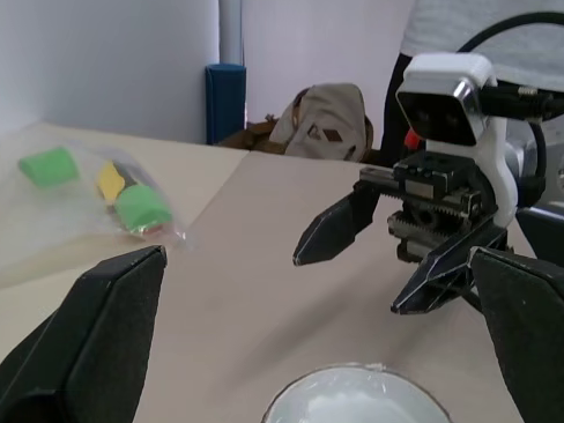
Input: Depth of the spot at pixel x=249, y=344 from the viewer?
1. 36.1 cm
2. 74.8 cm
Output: 1
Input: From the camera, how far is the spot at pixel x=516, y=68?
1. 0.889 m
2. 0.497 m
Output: 1
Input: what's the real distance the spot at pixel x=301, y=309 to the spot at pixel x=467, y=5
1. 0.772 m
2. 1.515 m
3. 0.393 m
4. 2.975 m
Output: 1
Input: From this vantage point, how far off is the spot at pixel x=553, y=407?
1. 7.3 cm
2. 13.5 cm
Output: 1
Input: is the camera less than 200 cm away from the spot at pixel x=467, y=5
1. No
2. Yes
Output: 2
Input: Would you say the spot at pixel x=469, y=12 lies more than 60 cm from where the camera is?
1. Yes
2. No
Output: 1
